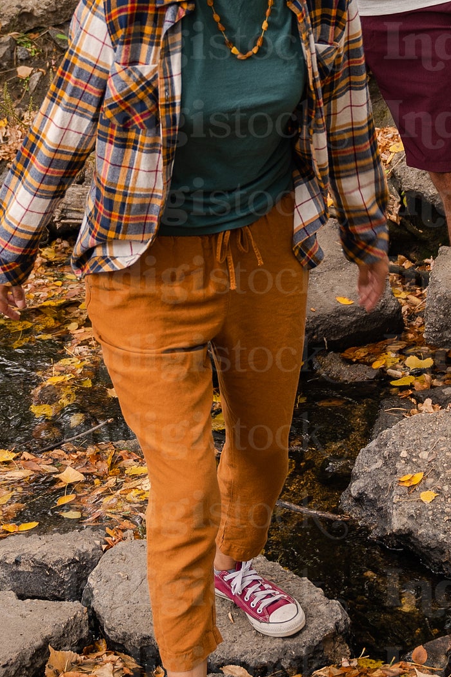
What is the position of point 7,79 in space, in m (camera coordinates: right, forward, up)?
(-1.49, 7.52, 1.76)

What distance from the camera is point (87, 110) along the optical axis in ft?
7.36

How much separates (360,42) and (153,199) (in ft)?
2.14

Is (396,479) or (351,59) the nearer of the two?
(351,59)

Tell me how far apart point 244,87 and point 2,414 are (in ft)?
8.99

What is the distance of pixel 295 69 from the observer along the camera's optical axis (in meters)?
2.33

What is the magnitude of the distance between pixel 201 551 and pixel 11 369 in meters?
2.83

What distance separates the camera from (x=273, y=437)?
271 cm

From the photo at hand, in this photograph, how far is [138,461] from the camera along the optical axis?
424cm

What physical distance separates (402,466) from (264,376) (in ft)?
3.91

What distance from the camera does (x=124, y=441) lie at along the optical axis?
4.39 m

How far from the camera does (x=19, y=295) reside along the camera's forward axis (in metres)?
2.52

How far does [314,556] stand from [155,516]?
4.49 feet

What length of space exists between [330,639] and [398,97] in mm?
1684

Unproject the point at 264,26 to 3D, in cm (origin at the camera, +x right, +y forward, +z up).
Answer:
(8, 229, 65)

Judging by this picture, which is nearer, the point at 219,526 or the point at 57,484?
the point at 219,526

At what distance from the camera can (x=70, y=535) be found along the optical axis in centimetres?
372

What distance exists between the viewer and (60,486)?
4.14 metres

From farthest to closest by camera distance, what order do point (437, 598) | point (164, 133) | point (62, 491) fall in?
point (62, 491) → point (437, 598) → point (164, 133)

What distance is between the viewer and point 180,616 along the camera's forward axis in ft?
7.88

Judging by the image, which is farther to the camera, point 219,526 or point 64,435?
point 64,435

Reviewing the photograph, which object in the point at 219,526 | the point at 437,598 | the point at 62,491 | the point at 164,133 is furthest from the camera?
the point at 62,491

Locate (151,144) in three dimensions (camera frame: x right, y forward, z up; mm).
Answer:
(-149, 2241, 389)
